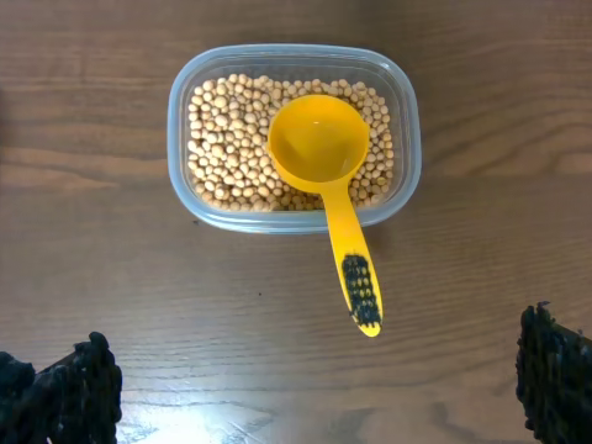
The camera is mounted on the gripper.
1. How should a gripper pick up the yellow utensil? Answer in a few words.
Grip the handle, lift gently.
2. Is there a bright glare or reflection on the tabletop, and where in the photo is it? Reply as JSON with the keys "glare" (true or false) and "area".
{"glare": true, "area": "bottom left"}
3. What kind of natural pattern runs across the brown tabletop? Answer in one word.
Woodgrain
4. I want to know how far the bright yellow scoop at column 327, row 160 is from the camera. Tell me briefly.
Its depth is about 26.6 centimeters.
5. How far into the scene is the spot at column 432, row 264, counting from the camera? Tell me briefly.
32.6 centimeters, roughly.
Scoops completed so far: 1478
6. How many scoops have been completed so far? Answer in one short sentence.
So far, 1478 scoops have been completed.
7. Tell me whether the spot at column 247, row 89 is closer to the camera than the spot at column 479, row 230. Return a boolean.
True
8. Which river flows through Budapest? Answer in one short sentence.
The Danube flows through Budapest.
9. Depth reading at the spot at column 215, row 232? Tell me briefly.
The depth is 31.5 centimeters.
